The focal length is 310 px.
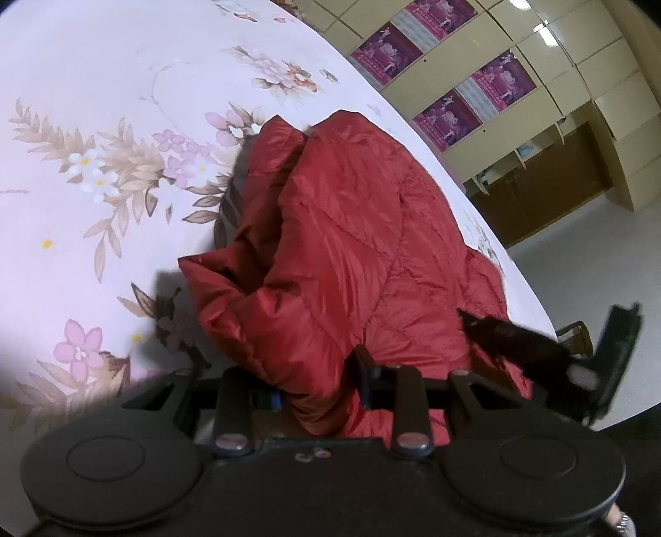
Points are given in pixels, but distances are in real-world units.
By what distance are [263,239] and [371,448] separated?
10.4 centimetres

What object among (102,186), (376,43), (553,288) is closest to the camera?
(102,186)

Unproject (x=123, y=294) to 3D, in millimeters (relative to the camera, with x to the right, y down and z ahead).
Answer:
(-86, 6, 111)

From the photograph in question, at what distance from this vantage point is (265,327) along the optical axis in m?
0.096

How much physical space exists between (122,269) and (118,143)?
0.082 meters

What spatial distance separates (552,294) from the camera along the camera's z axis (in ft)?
8.144

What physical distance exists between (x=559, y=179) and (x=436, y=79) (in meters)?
1.784

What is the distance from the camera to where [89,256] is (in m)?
0.104

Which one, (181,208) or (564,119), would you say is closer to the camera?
(181,208)

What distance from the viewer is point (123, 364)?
0.331 feet

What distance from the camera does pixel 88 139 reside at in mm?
120

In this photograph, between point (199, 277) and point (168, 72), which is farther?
point (168, 72)

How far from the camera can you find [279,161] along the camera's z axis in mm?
180

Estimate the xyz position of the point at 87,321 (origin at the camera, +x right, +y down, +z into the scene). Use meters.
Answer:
(-0.094, 0.016, 0.094)

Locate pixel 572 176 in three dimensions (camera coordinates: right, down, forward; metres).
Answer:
(2.686, -1.131, 2.401)

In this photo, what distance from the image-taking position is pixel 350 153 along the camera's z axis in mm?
209

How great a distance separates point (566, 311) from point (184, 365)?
3124 mm

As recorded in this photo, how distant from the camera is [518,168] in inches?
102.05

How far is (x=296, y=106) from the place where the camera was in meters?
0.313

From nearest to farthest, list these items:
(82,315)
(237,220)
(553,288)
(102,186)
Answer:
1. (82,315)
2. (102,186)
3. (237,220)
4. (553,288)

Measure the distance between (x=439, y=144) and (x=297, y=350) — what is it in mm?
2736

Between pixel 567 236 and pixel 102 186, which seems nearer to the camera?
pixel 102 186

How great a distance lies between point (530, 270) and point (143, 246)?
3.679 metres
